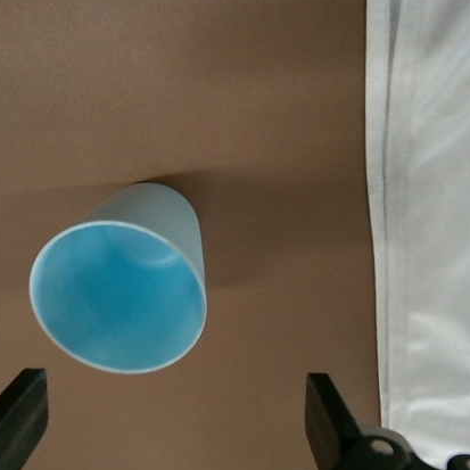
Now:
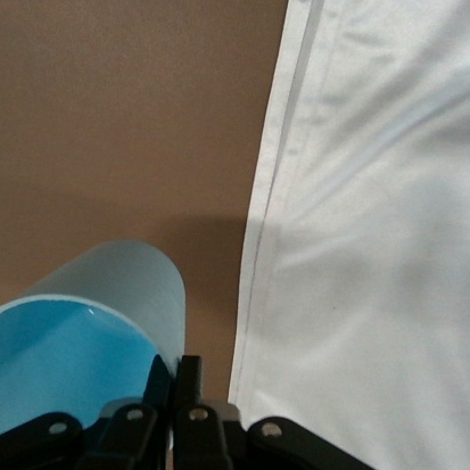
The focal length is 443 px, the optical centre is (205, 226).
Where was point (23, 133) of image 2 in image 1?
[88, 99]
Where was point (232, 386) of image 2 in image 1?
[380, 316]
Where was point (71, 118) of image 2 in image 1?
[139, 65]
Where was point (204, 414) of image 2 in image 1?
on the gripper
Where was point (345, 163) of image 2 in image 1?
out of view
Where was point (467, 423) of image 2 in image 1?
out of view
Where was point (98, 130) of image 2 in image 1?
[174, 69]
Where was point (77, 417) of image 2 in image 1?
moved
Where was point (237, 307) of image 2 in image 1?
[373, 227]
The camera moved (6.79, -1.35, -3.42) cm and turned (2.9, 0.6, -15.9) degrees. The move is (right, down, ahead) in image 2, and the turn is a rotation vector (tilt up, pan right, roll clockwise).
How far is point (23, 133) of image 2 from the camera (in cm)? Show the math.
Match in image 1: (88, 99)
Lens distortion: small
With the camera's turn undone = (88, 99) rotated by (-2.9, -0.6, 15.9) degrees = (121, 95)
Parallax in x = 121 - 23 = 98 px
Pixels from centre = 121 - 205 = -84 px
Depth = (focal length * move right - pixels from centre * move ahead) / parallax = (443 * 6.79 - (-84) * (-3.42)) / 98 = (3007.97 - 287.28) / 98 = 2720.69 / 98 = 27.8 cm
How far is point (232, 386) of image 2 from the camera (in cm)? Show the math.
Match in image 1: (380, 316)
Lens distortion: small
With the camera's turn undone = (380, 316) rotated by (-2.9, -0.6, 15.9) degrees = (342, 384)
Parallax in x = 342 - 232 = 110 px
Pixels from centre = 342 - 205 = 137 px
Depth = (focal length * move right - pixels from centre * move ahead) / parallax = (443 * 6.79 - 137 * (-3.42)) / 110 = (3007.97 - (-468.54)) / 110 = 3476.51 / 110 = 31.6 cm
